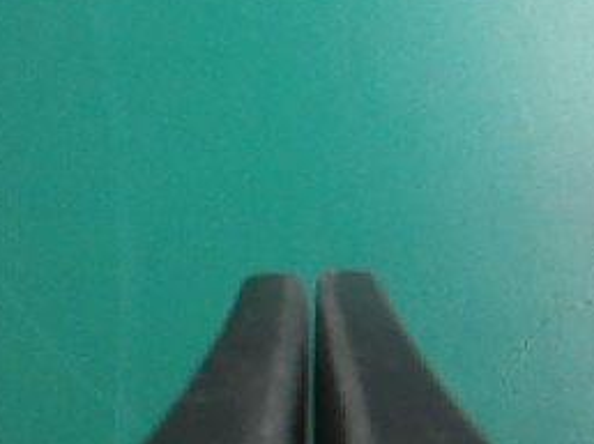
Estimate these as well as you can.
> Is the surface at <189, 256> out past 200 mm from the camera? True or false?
true
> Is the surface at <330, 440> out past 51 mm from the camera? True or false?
true
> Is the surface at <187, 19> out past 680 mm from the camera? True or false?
false
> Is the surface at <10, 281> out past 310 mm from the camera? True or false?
true
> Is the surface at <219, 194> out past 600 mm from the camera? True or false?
false
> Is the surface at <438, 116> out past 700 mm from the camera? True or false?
false
